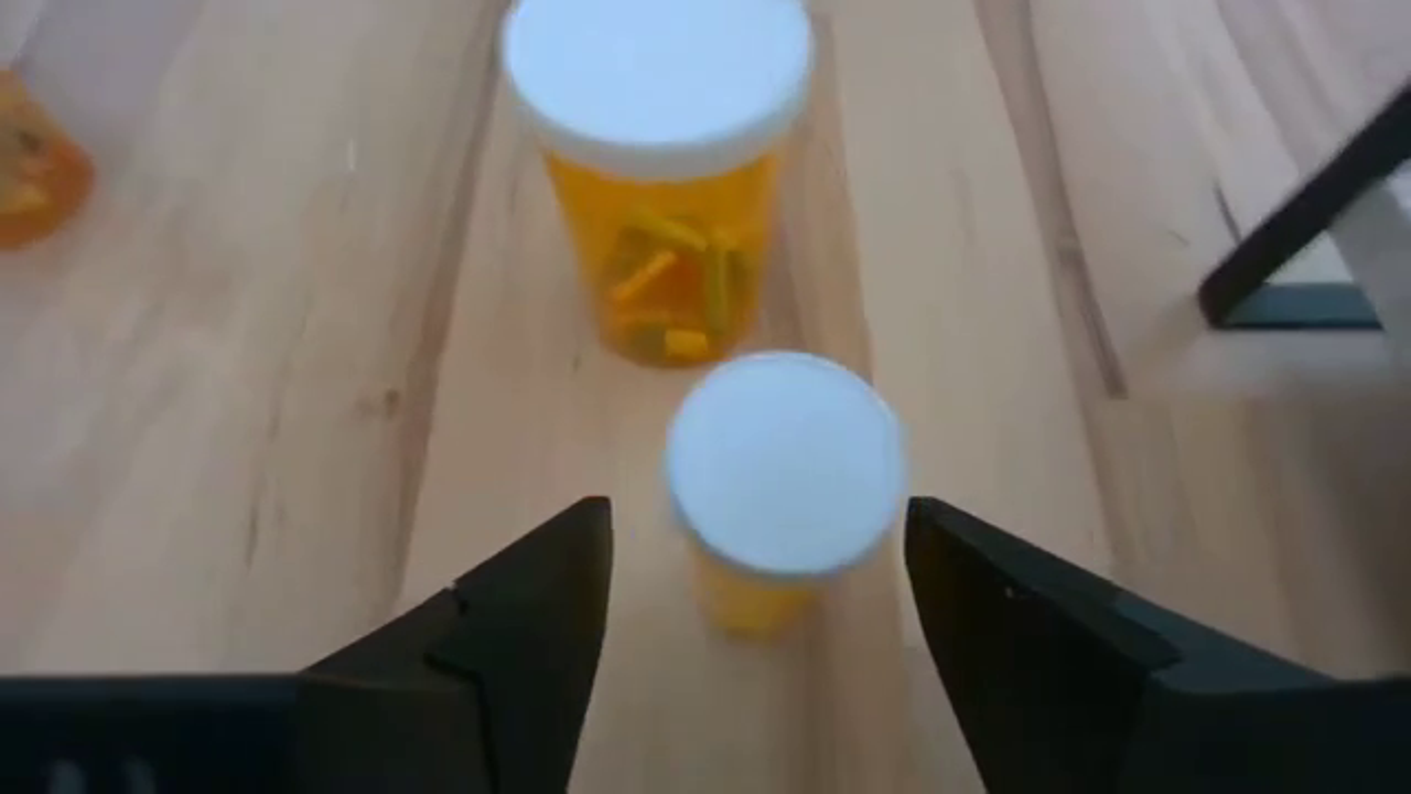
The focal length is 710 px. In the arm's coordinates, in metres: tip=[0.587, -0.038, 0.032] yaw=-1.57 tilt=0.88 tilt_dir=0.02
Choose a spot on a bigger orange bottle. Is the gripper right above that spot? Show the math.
Bigger orange bottle: pixel (655, 133)
Where the gripper would land: (770, 522)
Error right in the image: about -0.016 m
Error up in the image: about 0.040 m
Image right, in the arm's axes = (cos(yaw), sin(yaw)) = (cos(-1.57), sin(-1.57)) = (0.001, -1.000)
Image up, in the arm's axes = (-sin(yaw), cos(yaw)) = (1.000, 0.001)
Move = error right * image right + error up * image up = -0.016 * (0.001, -1.000) + 0.040 * (1.000, 0.001) = (0.040, 0.016) m
Goal = tip + move = (0.587, -0.038) + (0.040, 0.016) = (0.627, -0.022) m
Distance to move = sqrt(0.040^2 + 0.016^2) = 0.043 m
Lined up (within 0.02 m)? 0.043 >= 0.02, so no
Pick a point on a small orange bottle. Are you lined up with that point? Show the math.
Small orange bottle: pixel (783, 484)
Where the gripper would land: (770, 522)
Error right in the image: about -0.001 m
Error up in the image: about -0.008 m, ignoring height (the point only appears above the landing spot because of the viewpoint)
Image right, in the arm's axes = (cos(yaw), sin(yaw)) = (cos(-1.57), sin(-1.57)) = (0.001, -1.000)
Image up, in the arm's axes = (-sin(yaw), cos(yaw)) = (1.000, 0.001)
Move = error right * image right + error up * image up = -0.001 * (0.001, -1.000) + (-0.008) * (1.000, 0.001) = (-0.008, 0.001) m
Goal = tip + move = (0.587, -0.038) + (-0.008, 0.001) = (0.579, -0.037) m
Distance to move = sqrt((-0.008)^2 + 0.001^2) = 0.008 m
Lined up (within 0.02 m)? 0.008 < 0.02, so yes
